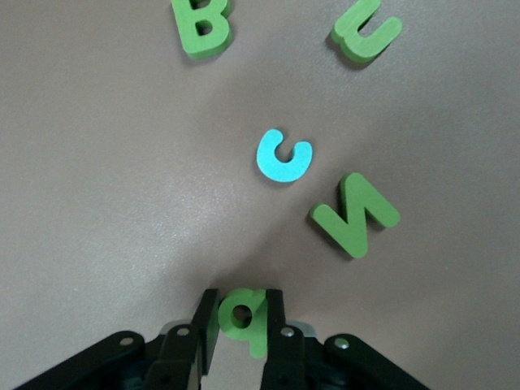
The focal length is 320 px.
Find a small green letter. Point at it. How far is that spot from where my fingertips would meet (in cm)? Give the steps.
Where the fingertips would meet: at (242, 317), depth ≈ 16.4 cm
Small green letter: at (205, 32), depth ≈ 14.5 cm
Forward = object depth − fingertip depth = 14.5 − 16.4 = -1.9 cm
Right of the fingertips ≈ -1.6 cm
Down from the fingertips ≈ -14.0 cm
Total distance = √(forward² + right² + down²) = √((-1.9)² + (-1.6)² + (-14.0)²) = 14.2 cm
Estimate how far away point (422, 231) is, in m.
0.152
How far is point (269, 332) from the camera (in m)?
0.125
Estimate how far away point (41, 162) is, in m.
0.153
